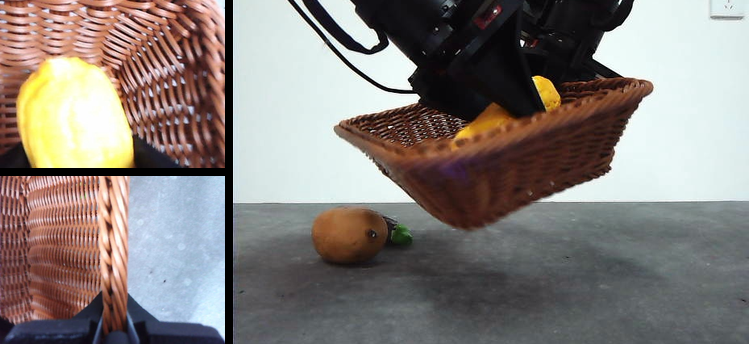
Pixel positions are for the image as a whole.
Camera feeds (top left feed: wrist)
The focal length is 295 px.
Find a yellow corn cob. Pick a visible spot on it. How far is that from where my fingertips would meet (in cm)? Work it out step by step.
Where the fingertips would meet: at (82, 145), depth: about 13.3 cm
Yellow corn cob: at (74, 144), depth: about 9.9 cm
Ahead = object depth - fingertip depth = 9.9 - 13.3 = -3.4 cm
Right of the fingertips: about -0.3 cm
Down from the fingertips: about -0.7 cm
Distance = sqrt(ahead^2 + right^2 + down^2) = sqrt((-3.4)^2 + (-0.3)^2 + (-0.7)^2) = 3.5 cm
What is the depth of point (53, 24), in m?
0.18
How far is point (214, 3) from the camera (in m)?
0.17
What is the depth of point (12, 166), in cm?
10.2
